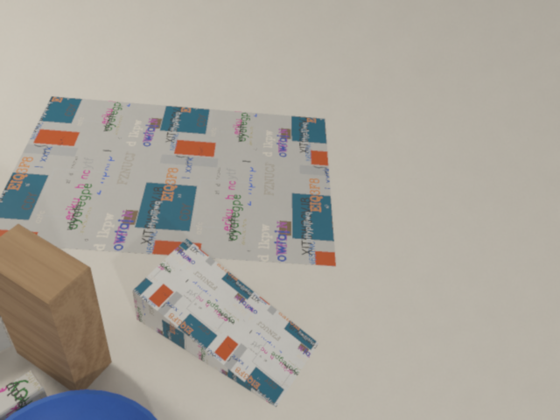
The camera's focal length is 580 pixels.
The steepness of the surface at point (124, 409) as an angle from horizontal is 58 deg.
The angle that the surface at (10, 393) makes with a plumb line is 90 deg.
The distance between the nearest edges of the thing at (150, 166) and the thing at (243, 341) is 12 mm.
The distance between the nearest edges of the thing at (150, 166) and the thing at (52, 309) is 72 mm.
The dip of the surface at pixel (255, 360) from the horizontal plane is 16 deg.
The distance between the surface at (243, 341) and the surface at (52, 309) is 144 mm.
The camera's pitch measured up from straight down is 45 deg.
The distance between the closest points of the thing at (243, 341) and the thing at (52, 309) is 37 mm.
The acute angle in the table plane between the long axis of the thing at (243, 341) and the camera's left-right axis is 32 deg.
